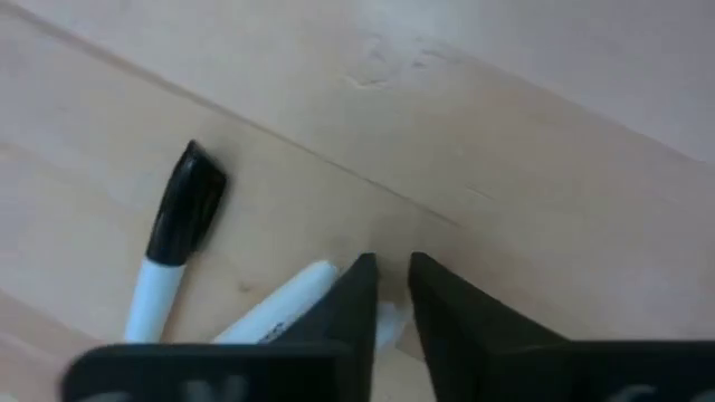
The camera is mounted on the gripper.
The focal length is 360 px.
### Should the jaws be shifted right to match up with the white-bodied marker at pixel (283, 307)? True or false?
False

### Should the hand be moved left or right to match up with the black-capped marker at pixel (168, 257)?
left

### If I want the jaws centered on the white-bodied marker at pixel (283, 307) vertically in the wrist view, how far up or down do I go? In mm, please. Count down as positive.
9

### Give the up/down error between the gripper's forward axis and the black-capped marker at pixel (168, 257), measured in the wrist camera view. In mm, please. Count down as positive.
-5

